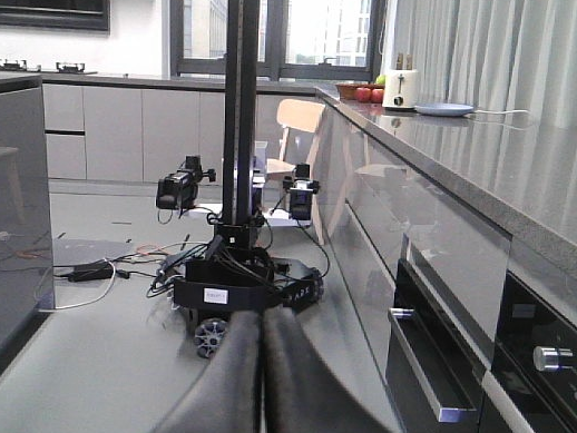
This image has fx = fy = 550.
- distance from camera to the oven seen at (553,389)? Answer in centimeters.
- 74.2 cm
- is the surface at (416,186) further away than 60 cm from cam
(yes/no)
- yes
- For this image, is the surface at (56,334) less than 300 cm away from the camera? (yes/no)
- yes
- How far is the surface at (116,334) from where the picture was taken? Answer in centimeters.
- 203.3 cm
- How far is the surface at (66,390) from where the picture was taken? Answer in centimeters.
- 169.8 cm
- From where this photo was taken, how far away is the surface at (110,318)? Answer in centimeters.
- 214.3 cm
